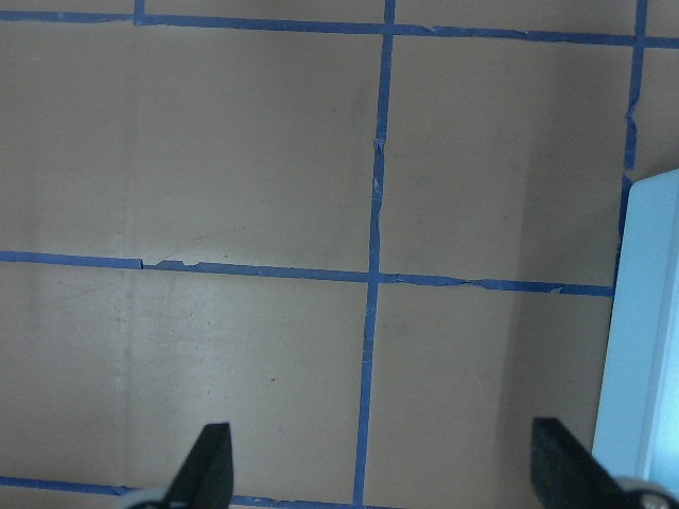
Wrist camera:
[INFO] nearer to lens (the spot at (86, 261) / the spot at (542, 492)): spot at (542, 492)
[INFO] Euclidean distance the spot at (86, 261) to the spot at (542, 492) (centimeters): 48
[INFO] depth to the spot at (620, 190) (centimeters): 47
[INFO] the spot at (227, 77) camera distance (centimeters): 48
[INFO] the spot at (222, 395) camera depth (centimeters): 50
